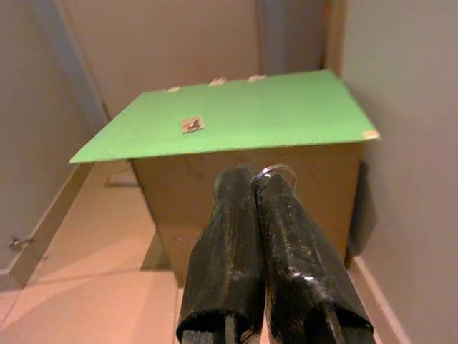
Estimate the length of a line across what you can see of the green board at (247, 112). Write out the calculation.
Actual size ≈ 61.1 cm
Opposite edges: (109, 123), (357, 104)
Apparent size = √((357 - 109)² + (123 - 104)²) = 249 px
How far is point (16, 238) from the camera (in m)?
1.001
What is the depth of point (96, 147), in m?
0.634
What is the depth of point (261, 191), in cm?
8.2
